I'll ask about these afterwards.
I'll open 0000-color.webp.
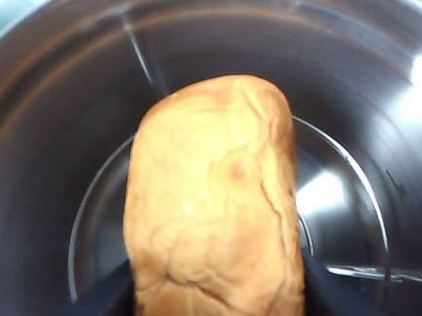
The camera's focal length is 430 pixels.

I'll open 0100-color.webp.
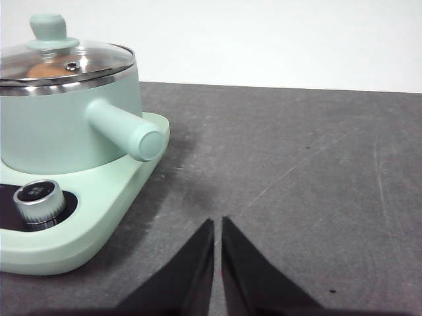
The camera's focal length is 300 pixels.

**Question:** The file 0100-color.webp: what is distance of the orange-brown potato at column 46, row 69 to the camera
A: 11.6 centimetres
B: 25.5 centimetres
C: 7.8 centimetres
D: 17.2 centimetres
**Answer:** B

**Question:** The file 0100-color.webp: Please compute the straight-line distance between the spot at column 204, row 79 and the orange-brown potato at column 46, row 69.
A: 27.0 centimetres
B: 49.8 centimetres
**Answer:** B

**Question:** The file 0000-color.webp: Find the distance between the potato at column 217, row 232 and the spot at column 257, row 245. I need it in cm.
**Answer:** 0.9 centimetres

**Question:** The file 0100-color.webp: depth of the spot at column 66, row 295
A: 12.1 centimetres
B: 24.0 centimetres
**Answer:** B

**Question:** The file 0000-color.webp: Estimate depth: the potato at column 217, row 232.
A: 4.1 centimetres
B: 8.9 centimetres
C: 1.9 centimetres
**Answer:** B

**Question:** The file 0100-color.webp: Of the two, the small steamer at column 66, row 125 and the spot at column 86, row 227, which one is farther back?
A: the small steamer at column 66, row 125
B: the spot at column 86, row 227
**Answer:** A

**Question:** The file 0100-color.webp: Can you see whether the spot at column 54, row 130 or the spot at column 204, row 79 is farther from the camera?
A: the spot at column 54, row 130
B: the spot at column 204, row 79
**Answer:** B

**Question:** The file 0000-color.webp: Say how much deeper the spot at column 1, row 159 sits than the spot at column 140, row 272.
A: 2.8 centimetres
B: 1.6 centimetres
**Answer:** A

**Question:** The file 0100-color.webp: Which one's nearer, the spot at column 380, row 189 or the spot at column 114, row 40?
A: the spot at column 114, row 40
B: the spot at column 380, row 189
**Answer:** B

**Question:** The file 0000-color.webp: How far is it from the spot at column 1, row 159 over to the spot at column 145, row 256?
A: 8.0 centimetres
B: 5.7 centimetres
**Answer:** B

